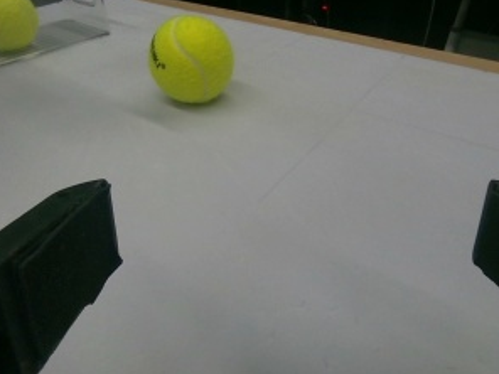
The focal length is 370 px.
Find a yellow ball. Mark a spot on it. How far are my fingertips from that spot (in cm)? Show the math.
Where the fingertips would meet: at (293, 203), depth: about 11.2 cm
Yellow ball: at (191, 59), depth: about 25.8 cm
Ahead = object depth - fingertip depth = 25.8 - 11.2 = 14.6 cm
Right of the fingertips: about -6.0 cm
Down from the fingertips: about -9.2 cm
Total distance = sqrt(ahead^2 + right^2 + down^2) = sqrt(14.6^2 + (-6.0)^2 + (-9.2)^2) = 18.3 cm
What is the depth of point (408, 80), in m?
0.342
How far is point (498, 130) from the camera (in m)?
0.274
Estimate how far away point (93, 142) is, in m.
0.255
